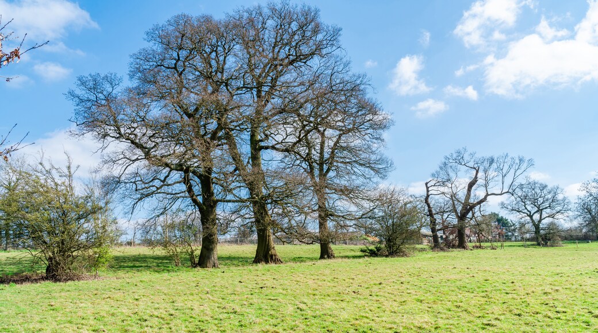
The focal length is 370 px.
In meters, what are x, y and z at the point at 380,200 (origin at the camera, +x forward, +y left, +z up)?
(21.09, -4.61, -1.89)

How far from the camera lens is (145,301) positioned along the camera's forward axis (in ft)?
31.6

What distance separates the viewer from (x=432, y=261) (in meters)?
20.2

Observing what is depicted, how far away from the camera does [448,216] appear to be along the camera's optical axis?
36.7 m

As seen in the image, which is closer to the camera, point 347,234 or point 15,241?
point 15,241

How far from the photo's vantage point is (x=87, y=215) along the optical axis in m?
14.3

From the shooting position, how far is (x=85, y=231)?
564 inches

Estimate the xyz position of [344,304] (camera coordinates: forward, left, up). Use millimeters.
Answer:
(9109, -1111, -3347)

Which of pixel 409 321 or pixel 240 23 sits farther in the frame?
pixel 240 23

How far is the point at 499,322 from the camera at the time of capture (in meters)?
7.44

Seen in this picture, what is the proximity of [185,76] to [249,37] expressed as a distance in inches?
158

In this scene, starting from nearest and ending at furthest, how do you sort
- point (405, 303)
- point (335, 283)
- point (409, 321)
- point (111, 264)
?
1. point (409, 321)
2. point (405, 303)
3. point (335, 283)
4. point (111, 264)

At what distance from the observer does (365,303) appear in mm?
9125

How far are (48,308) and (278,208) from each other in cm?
1022

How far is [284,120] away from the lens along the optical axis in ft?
62.5

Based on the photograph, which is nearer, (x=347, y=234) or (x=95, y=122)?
(x=95, y=122)

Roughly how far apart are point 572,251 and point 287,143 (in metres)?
26.7

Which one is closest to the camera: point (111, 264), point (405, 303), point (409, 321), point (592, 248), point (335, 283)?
point (409, 321)

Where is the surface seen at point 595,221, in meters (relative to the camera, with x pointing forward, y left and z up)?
(47.41, -37.56, -6.95)

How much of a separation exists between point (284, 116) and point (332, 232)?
21.9 ft

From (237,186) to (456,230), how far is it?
1139 inches

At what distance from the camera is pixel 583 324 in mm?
7121

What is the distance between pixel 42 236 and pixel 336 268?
11.4m
